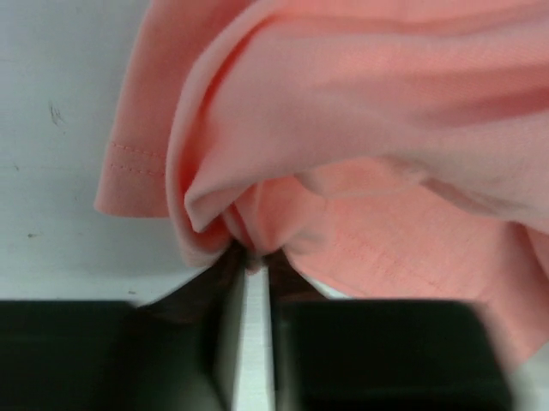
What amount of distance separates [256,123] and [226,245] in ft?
0.170

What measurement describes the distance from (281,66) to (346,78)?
0.070 feet

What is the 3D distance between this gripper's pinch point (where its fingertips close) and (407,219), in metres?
0.071

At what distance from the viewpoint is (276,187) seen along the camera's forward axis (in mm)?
128

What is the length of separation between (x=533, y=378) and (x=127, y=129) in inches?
11.81

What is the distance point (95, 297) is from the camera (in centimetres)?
15.1

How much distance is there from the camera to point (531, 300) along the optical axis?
189mm

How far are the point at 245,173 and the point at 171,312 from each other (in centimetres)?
5.1

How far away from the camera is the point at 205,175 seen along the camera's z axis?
0.365ft

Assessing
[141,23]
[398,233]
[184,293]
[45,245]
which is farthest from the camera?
[398,233]

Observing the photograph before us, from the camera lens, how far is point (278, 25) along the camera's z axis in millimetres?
105

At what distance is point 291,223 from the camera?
0.448 ft

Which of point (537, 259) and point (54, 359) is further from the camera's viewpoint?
point (537, 259)

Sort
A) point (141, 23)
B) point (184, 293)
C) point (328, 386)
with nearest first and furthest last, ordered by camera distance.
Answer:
point (328, 386)
point (184, 293)
point (141, 23)

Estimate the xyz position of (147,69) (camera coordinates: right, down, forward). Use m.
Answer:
(-0.039, -0.045, 0.109)

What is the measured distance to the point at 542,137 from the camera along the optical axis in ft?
0.367

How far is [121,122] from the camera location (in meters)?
0.117

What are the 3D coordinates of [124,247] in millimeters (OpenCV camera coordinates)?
(-61, 16, 142)

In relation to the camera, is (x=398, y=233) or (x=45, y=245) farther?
(x=398, y=233)

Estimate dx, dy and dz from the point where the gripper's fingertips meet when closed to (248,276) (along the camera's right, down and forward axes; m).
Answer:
(-0.004, 0.015, 0.007)

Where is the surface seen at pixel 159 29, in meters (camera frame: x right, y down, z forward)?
(-0.034, -0.056, 0.105)

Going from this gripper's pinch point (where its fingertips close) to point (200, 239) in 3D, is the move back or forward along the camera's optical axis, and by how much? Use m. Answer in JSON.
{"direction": "back", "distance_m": 0.019}

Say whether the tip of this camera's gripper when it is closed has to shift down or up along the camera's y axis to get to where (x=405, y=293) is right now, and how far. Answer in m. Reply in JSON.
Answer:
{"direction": "down", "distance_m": 0.027}

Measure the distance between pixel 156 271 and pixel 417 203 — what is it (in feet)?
0.395

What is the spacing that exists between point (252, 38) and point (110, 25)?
4.6 cm

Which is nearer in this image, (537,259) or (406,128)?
(406,128)

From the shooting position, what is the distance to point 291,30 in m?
0.105
